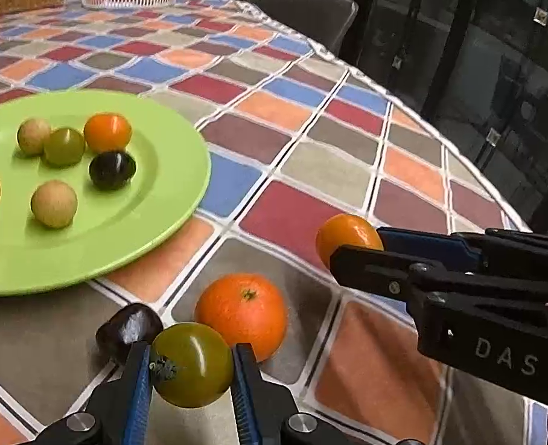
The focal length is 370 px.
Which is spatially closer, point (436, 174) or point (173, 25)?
point (436, 174)

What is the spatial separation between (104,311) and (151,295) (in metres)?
0.025

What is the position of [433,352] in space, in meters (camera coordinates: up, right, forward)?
(-0.037, 0.050, 0.101)

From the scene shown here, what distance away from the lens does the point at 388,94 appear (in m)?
0.512

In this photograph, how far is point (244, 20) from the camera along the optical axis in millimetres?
731

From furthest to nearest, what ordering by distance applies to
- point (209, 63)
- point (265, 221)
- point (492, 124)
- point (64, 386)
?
point (492, 124) → point (209, 63) → point (265, 221) → point (64, 386)

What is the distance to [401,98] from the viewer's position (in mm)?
1656

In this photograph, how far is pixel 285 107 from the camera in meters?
0.383

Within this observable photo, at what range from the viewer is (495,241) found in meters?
0.161

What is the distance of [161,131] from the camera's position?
10.25 inches

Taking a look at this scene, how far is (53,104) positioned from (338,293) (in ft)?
0.885

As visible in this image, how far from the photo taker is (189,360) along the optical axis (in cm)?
10.1

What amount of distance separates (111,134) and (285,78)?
29.0 centimetres

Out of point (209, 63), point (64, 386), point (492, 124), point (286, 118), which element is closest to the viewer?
point (64, 386)

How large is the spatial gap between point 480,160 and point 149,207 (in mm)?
1390

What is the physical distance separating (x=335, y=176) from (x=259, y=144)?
0.068 m

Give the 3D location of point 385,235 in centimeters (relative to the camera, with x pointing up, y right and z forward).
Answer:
(-0.6, 6.0, 19.1)

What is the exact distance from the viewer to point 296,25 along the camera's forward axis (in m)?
0.737

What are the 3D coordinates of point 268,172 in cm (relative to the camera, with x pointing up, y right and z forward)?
(3.8, -0.3, 28.0)

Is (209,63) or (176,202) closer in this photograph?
(176,202)

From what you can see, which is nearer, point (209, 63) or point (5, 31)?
point (209, 63)

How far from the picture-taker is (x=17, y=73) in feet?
1.149

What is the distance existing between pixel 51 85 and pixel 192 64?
177 mm
